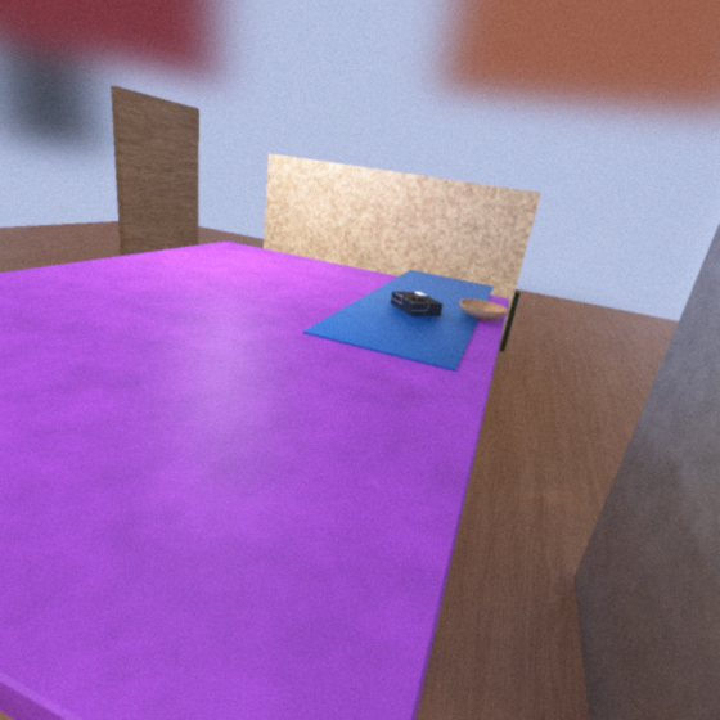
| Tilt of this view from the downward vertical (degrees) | 68° |
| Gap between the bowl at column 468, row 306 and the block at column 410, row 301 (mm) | 47 millimeters |
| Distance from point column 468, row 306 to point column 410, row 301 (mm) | 112 millimeters |
